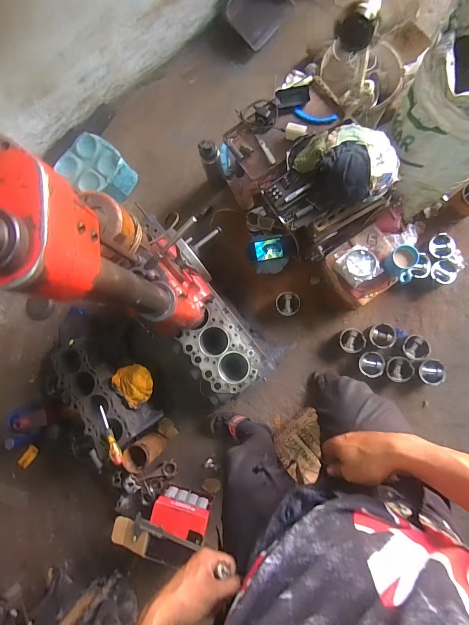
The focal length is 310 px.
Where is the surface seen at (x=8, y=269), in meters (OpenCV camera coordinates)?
(-0.202, -0.038, 0.278)

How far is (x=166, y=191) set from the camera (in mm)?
1403

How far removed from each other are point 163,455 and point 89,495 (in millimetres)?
416

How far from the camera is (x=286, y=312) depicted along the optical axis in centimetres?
125.1

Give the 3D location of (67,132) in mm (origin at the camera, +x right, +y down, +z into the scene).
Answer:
(-775, -837, 1450)

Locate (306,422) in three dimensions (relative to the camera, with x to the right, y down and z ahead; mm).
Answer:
(259, 395, 1121)

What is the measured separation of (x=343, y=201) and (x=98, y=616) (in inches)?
61.38

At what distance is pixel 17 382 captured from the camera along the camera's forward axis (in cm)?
146.6

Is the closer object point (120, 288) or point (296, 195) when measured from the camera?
point (120, 288)

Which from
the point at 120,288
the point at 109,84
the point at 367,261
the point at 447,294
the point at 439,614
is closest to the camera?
the point at 439,614

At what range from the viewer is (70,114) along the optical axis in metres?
1.366

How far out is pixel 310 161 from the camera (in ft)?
2.971

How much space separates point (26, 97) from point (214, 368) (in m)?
1.289

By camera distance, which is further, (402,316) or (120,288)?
(402,316)

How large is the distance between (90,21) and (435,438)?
200.8 centimetres

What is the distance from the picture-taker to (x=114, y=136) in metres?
1.424

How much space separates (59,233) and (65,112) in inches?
56.09

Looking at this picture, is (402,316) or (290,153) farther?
(402,316)

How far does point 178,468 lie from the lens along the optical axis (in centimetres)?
128.1

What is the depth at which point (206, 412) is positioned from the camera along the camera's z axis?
1292mm

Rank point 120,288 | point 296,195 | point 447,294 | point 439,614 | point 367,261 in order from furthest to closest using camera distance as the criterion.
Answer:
1. point 447,294
2. point 367,261
3. point 296,195
4. point 120,288
5. point 439,614

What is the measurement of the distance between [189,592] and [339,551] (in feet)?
0.775

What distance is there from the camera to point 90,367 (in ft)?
3.611
